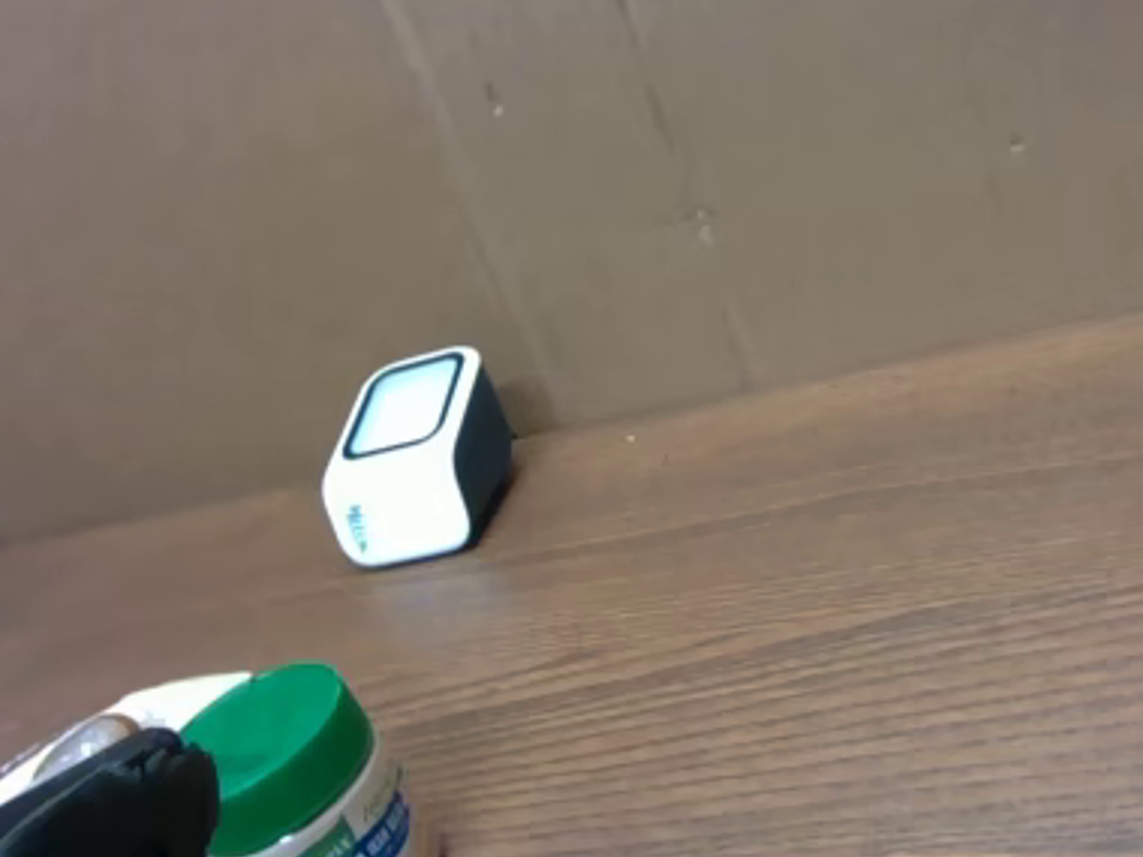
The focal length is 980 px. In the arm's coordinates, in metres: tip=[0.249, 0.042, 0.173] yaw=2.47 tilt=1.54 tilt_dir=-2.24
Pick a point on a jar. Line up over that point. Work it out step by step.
Jar: at (323, 852)
Where the gripper would land: below the picture
Offset right in the picture ≈ -0.173 m
Offset up in the picture ≈ 0.146 m
Picture right, in the arm's axes = (cos(yaw), sin(yaw)) = (cos(2.47), sin(2.47)) = (-0.783, 0.622)
Picture up, in the arm's axes = (-sin(yaw), cos(yaw)) = (-0.622, -0.783)
Move = offset right × picture right + offset up × picture up = -0.173 × (-0.783, 0.622) + 0.146 × (-0.622, -0.783) = (0.045, -0.222) m
New position = tip + move = (0.249, 0.042) + (0.045, -0.222) = (0.294, -0.180) m
Length of the move = √(0.045² + (-0.222)²) = 0.227 m
Already lined up (within 0.02 m)? 0.227 ≥ 0.02, so no
